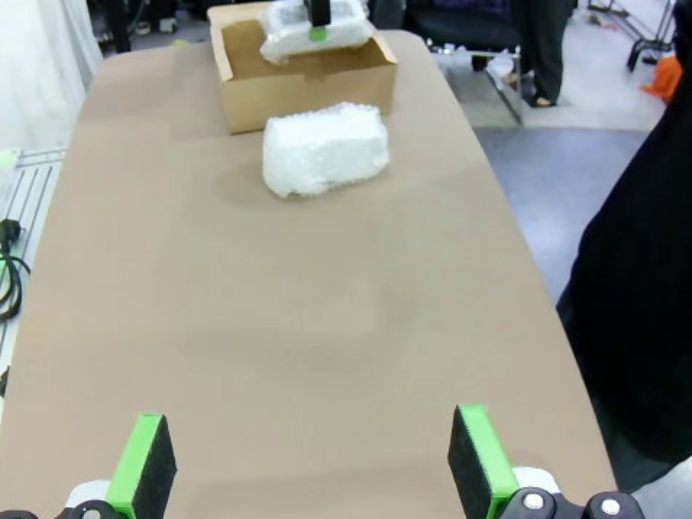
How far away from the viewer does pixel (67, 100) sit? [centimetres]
176.1 cm
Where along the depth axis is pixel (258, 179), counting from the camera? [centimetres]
66.1 cm
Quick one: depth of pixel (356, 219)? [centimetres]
62.4 cm
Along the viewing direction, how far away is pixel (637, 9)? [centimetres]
327.8 cm
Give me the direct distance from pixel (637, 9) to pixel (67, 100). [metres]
3.856 m
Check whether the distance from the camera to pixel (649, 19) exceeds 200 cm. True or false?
true
